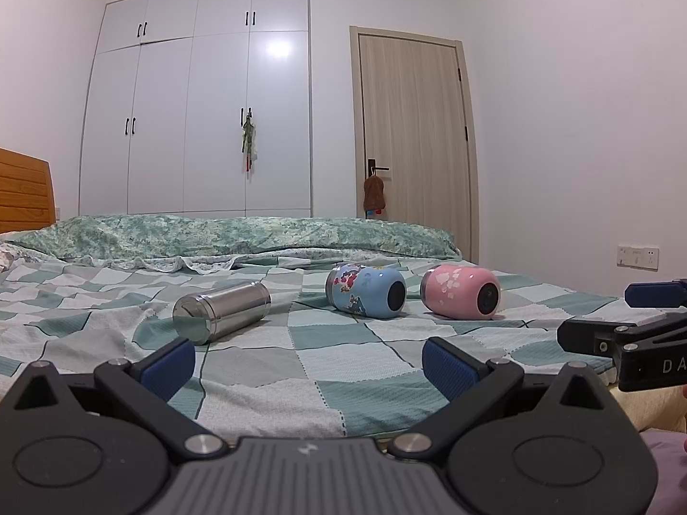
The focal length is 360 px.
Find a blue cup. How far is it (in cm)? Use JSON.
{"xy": [357, 290], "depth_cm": 53.4}
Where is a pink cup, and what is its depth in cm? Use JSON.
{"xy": [458, 292], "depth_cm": 46.7}
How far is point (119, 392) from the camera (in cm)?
7.5
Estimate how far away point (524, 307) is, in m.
0.487
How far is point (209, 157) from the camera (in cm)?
229.5
